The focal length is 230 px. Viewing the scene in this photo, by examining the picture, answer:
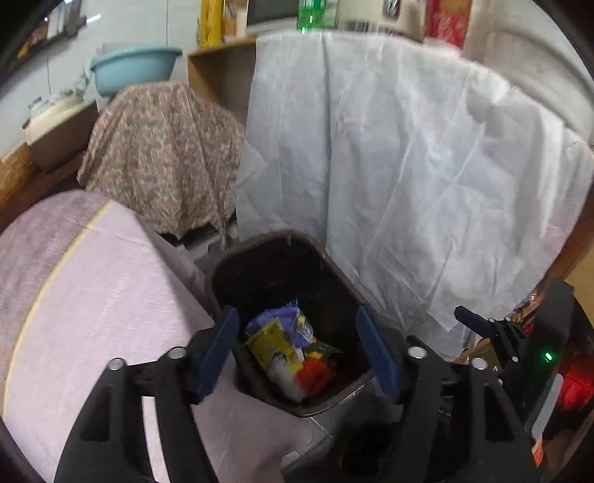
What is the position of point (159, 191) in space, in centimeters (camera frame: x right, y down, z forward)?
(-44.4, -18.4, 61.8)

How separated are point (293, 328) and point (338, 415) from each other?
0.45 metres

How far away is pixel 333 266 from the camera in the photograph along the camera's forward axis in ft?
1.23

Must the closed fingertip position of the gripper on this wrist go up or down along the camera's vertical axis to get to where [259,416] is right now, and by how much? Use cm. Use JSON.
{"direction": "down", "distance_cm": 8.2}

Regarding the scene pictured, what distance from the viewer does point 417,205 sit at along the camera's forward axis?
295mm

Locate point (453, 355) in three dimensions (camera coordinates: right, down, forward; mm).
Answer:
(322, 221, 351)

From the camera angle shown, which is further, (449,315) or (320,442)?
(320,442)

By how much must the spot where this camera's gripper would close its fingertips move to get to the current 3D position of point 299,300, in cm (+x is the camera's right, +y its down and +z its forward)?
(0.4, 9.2, 41.9)

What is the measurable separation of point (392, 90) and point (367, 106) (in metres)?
0.05

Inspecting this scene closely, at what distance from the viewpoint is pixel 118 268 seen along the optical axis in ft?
0.53

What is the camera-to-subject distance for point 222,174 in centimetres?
77.7

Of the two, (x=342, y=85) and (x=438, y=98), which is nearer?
(x=438, y=98)

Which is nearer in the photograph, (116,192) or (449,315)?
(449,315)

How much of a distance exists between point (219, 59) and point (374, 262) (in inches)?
44.74

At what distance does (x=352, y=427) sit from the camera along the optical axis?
0.59 metres

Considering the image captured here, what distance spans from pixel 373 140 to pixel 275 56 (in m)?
0.32

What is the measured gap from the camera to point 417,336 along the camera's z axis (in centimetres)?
36.2

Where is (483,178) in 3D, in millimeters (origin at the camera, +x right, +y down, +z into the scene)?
(245, -92, 216)

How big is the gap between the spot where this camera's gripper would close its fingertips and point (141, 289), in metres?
0.13

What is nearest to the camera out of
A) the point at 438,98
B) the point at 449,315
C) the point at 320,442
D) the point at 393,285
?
the point at 438,98

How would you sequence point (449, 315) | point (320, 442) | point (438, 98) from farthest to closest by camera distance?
point (320, 442) → point (449, 315) → point (438, 98)

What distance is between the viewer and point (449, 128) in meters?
0.23

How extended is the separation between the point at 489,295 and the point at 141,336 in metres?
0.41

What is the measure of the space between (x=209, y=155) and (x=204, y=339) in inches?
29.56

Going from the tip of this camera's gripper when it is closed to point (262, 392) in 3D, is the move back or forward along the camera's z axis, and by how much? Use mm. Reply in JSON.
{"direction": "forward", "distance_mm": 112}

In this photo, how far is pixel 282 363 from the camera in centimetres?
41.5

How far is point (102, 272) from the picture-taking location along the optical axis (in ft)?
0.51
